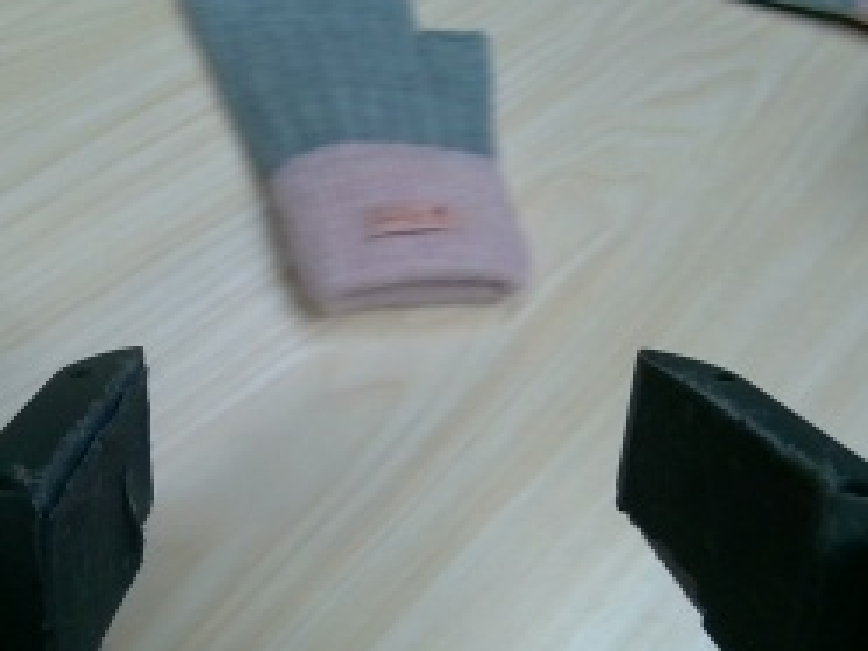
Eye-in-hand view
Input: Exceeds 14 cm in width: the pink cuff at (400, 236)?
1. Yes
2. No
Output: 2. No
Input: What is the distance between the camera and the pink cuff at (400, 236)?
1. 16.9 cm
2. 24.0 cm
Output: 2. 24.0 cm
